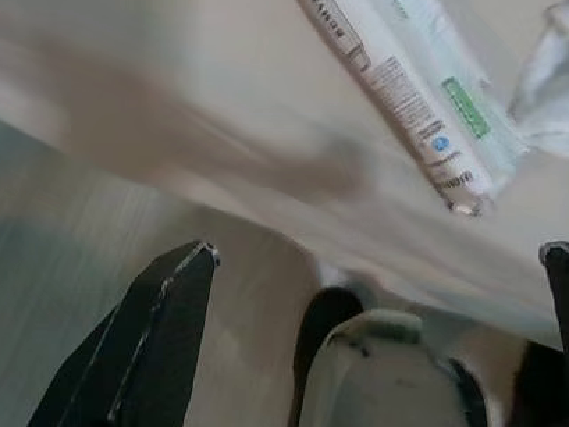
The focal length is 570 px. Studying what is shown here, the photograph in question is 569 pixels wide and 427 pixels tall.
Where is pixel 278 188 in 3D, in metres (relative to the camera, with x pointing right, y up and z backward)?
(-0.002, 0.009, -0.209)

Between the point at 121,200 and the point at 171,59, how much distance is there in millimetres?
445

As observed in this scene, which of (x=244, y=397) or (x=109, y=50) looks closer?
(x=109, y=50)

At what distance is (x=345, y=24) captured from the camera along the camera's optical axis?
166mm

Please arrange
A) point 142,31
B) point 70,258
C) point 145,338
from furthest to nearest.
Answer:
point 70,258, point 142,31, point 145,338

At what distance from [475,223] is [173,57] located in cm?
10.6

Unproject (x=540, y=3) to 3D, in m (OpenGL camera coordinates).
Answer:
(0.079, 0.065, -0.162)

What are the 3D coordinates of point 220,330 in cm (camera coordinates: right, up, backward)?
(-6.4, -11.9, -60.4)

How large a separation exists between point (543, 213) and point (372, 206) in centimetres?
5.4

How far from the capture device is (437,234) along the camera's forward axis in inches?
7.19

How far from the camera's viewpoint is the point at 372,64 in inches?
6.58

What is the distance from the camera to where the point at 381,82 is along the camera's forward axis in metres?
0.168

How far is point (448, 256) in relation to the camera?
19.4cm

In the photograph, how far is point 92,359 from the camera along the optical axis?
0.077 metres

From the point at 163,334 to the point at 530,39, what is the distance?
0.141 metres

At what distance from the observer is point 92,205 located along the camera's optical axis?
1.951 ft

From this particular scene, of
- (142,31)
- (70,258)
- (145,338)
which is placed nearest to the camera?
(145,338)

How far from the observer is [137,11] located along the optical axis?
16.7cm

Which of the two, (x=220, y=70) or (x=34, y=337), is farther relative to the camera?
(x=34, y=337)

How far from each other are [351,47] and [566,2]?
69mm

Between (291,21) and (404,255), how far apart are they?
9.5cm

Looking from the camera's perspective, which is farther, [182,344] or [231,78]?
[231,78]

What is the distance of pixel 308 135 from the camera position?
174 mm
